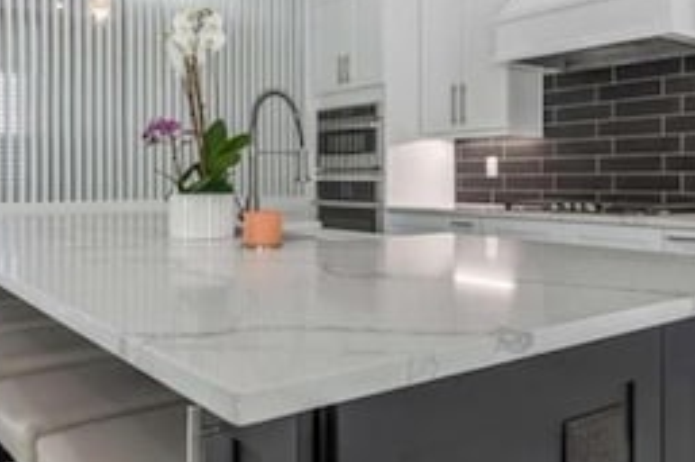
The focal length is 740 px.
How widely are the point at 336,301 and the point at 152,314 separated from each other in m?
0.27

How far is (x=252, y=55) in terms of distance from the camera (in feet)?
16.3

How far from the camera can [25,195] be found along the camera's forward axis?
13.6ft

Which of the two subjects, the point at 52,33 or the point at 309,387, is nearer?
the point at 309,387

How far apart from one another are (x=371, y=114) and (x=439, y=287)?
3.74 metres

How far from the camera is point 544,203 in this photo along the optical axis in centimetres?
428

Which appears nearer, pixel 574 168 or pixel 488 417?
pixel 488 417

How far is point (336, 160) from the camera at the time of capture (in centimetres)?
514

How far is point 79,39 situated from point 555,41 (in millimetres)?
2640

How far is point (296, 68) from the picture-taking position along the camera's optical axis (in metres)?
5.17

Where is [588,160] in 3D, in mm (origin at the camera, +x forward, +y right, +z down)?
(3997, 1349, -395)

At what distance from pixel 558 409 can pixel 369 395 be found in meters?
0.32

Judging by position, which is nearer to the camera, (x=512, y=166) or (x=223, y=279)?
(x=223, y=279)

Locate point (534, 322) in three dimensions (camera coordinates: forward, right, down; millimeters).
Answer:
(908, 235, 113)

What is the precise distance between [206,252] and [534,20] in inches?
95.2

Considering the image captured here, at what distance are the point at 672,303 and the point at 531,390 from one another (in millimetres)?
288

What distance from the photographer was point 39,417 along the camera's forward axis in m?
1.40

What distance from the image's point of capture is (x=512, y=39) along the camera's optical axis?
370 centimetres

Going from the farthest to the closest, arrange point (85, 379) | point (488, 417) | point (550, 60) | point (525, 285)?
point (550, 60)
point (85, 379)
point (525, 285)
point (488, 417)

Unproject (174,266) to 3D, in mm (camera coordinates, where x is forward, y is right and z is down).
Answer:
(1561, -354, 70)

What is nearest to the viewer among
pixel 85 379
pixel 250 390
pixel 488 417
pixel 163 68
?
pixel 250 390

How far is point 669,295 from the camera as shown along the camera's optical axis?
1098mm

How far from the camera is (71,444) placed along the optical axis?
1221 mm
